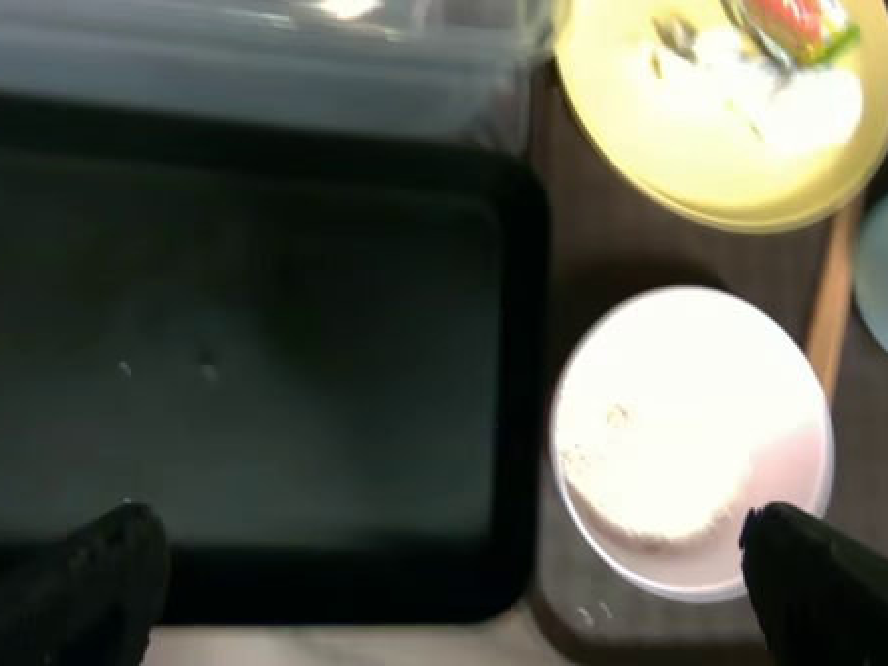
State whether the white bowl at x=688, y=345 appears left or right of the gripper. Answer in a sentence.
In the photo, the white bowl is found to the right of the gripper.
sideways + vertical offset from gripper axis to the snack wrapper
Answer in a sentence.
The gripper is lined up with the snack wrapper once it moves 16.9 centimetres to the right and 7.1 centimetres up.
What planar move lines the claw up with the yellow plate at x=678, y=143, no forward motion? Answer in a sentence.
In its own frame, the gripper should go toward the yellow plate by 11.2 centimetres to the right and 0.6 centimetres up.
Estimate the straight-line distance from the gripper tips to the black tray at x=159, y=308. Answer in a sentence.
Right now, the black tray at x=159, y=308 is 21.4 centimetres from the gripper tips.
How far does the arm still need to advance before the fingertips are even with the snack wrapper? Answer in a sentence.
The snack wrapper lies ahead of the gripper tips, along the gripper axis, by 29.6 centimetres.
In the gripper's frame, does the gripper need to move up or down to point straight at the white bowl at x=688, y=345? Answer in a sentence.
In the gripper's frame, the vertical direction toward the white bowl at x=688, y=345 is down.
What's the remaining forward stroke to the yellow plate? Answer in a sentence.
In the pointing direction, the distance still to close between the jaws and the yellow plate is 25.2 centimetres.
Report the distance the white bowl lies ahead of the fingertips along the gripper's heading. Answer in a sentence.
Projected onto the approach axis, the distance from the fingertips to the white bowl comes to 18.8 centimetres.
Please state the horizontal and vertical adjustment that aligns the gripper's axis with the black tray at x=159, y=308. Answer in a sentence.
The alignment correction needed for the black tray at x=159, y=308 in the gripper's frame is 12.2 centimetres to the left and 4.5 centimetres down.
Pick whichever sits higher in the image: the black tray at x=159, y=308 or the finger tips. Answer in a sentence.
In the image, the black tray at x=159, y=308 appears higher than the finger tips.
